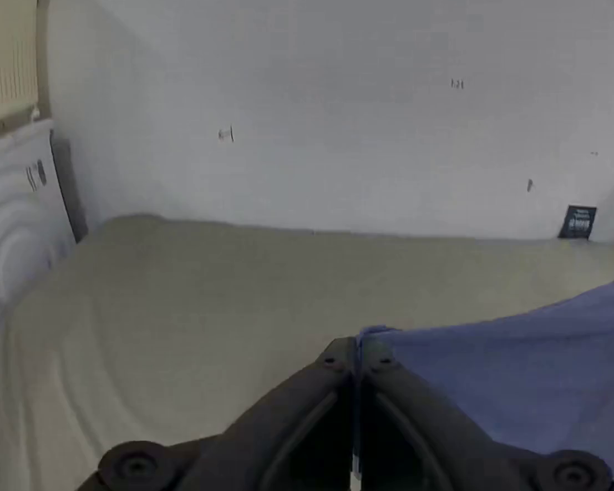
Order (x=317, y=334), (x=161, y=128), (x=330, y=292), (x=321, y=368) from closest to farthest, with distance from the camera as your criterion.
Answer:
(x=321, y=368)
(x=317, y=334)
(x=330, y=292)
(x=161, y=128)

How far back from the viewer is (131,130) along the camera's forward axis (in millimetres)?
849

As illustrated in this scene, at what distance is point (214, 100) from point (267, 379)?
706 mm

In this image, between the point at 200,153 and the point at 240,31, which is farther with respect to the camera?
the point at 200,153

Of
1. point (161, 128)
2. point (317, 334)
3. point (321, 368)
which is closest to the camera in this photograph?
point (321, 368)

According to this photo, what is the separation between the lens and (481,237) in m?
0.968

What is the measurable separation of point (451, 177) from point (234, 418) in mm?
837

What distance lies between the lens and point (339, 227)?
974 millimetres

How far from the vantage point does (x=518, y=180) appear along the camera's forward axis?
843 mm

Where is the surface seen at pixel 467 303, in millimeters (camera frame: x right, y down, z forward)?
(364, 142, 657)

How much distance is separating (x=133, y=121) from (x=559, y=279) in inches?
52.99

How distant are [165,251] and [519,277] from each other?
3.172 feet

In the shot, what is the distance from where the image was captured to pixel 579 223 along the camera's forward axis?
903 millimetres

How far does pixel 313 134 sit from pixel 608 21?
1075mm

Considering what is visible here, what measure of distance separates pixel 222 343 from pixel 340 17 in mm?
790

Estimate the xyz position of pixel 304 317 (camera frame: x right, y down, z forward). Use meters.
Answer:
(-0.007, 0.146, 0.636)

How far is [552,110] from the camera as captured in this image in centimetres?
70.5

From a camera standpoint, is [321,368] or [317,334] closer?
[321,368]

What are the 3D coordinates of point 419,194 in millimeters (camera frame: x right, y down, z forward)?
(336, -152, 897)

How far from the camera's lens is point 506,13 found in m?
0.575

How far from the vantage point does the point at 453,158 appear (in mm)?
828

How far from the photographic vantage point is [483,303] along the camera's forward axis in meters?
0.652

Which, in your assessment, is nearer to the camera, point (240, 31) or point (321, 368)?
point (321, 368)
